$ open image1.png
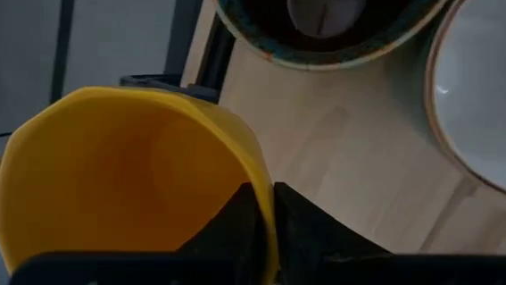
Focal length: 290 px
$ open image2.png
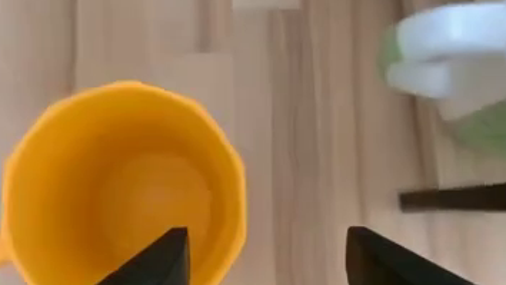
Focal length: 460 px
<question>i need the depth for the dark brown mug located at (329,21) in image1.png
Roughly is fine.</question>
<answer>Around 222 millimetres.</answer>
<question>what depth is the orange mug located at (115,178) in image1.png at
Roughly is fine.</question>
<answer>Around 138 millimetres.</answer>
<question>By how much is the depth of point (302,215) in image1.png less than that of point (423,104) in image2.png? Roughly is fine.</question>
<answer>199 millimetres.</answer>
